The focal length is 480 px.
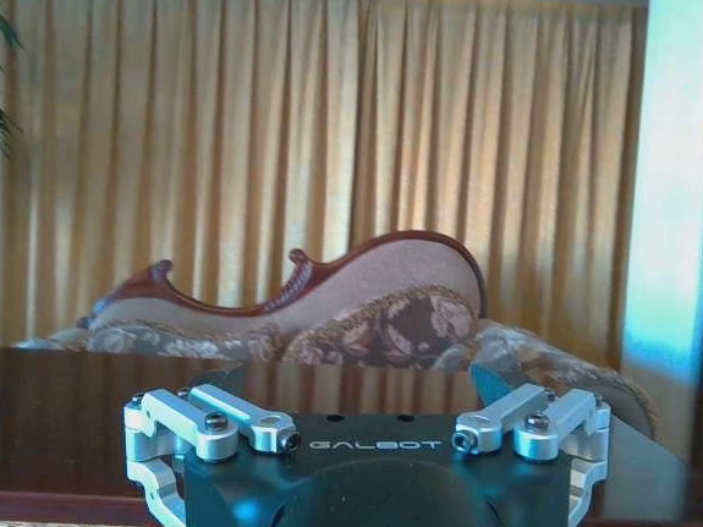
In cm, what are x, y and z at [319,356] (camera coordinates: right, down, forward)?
(-11.5, 33.5, 172.4)

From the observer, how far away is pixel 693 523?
432mm

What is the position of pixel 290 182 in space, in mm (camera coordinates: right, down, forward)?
(-325, -429, 2532)

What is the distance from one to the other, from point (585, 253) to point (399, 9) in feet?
5.493

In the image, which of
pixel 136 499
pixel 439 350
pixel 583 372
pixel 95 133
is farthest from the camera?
pixel 95 133

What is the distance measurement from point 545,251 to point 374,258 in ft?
3.776

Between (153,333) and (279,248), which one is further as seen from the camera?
(279,248)

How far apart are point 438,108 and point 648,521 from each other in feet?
7.962

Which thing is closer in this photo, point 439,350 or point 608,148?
point 439,350

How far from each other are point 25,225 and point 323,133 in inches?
65.01

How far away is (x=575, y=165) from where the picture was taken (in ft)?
8.724

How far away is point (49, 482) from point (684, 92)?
238.6 cm

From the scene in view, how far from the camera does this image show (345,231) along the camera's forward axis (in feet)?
8.191

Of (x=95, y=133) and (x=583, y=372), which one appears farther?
(x=95, y=133)

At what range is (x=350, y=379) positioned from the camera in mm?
774

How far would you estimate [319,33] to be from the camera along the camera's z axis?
8.191ft

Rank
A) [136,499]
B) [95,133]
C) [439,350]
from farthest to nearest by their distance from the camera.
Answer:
[95,133] → [439,350] → [136,499]

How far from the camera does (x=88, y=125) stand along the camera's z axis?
245.0 centimetres

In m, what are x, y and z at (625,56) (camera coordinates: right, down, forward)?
(1.492, -1.128, 2.633)

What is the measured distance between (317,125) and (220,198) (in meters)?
0.642

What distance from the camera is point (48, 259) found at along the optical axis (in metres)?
2.470

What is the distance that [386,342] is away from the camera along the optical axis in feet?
5.760

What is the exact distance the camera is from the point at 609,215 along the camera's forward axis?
8.689 feet
